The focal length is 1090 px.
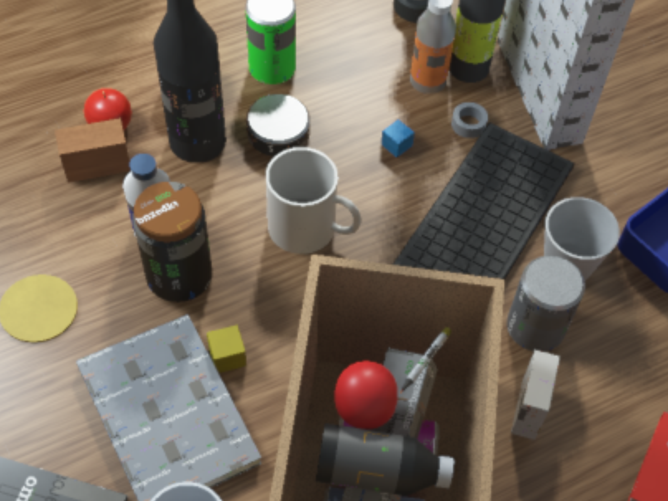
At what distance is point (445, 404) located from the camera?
1269mm

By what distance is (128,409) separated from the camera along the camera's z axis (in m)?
1.236

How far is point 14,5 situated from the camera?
159.4 cm

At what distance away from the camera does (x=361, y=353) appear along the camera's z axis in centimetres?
126.5

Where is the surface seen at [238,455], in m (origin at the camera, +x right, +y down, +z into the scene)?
(-0.106, 0.229, 1.209)

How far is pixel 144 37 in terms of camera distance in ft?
5.153

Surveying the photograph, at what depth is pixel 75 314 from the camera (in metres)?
1.320

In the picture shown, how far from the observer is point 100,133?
140.0 centimetres

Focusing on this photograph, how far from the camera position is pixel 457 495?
1200 millimetres

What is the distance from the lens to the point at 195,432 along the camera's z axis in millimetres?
1223
